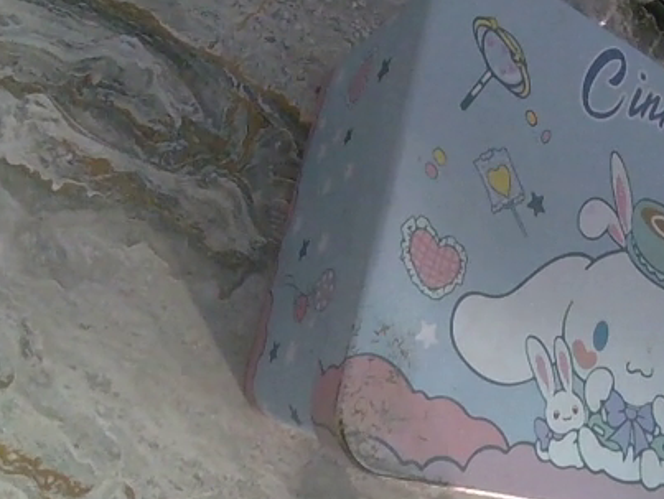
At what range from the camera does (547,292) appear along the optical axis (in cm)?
16.1

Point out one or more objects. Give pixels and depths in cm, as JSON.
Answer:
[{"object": "tin", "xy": [552, 231], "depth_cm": 16.3}]

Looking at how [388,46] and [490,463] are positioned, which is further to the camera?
[388,46]

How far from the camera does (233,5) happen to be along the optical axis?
0.21m

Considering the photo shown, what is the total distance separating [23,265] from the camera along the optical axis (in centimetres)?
18.1

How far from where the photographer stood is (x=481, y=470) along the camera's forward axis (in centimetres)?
14.6

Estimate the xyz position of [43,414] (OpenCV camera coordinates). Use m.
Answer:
(-0.078, 0.045, 0.178)

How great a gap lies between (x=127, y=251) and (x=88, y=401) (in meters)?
0.04

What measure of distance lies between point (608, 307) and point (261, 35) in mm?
138

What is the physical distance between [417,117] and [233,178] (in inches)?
3.00

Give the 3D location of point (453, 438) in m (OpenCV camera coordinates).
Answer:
(0.028, 0.043, 0.144)

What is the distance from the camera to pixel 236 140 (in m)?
0.21

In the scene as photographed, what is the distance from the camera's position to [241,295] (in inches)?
8.05

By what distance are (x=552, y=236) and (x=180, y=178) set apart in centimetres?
11.0

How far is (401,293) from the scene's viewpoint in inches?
5.62

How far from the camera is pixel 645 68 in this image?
0.18m

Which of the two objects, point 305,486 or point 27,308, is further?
point 305,486

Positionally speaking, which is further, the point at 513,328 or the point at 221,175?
the point at 221,175
